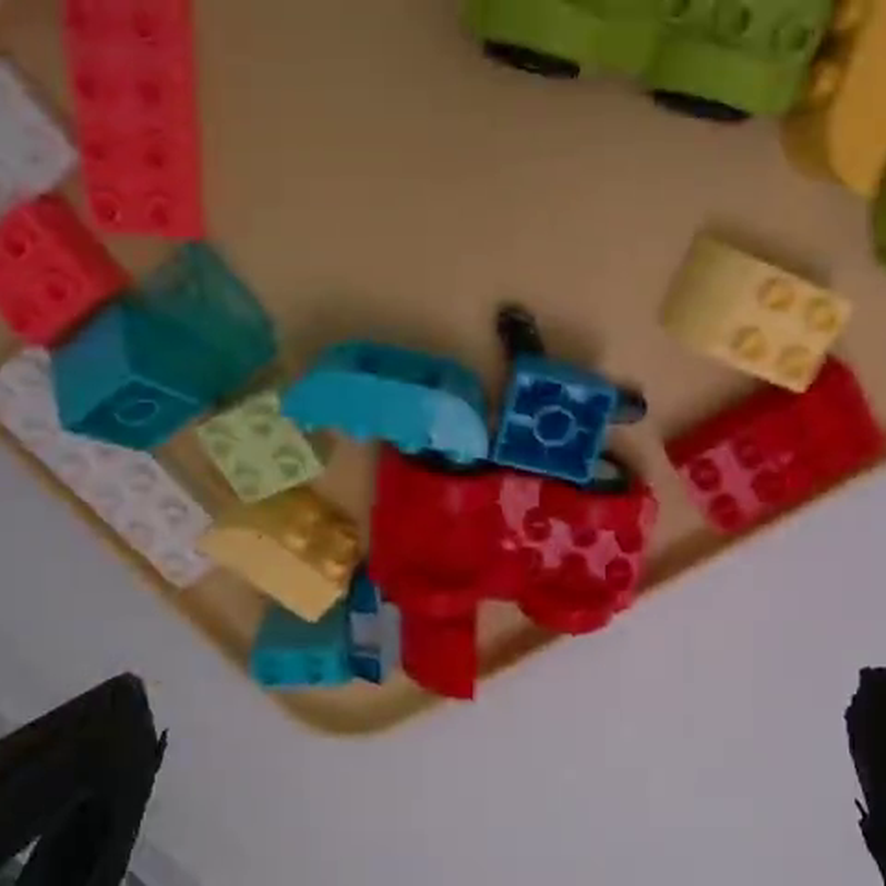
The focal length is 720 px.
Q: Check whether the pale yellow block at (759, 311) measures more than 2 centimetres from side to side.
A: yep
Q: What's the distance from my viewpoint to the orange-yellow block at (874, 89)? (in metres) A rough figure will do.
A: Maybe 0.18 metres.
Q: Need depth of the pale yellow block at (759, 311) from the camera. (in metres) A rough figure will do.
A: It's roughly 0.22 metres from the lens.
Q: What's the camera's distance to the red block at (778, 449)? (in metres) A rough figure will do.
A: Roughly 0.24 metres from the viewpoint.
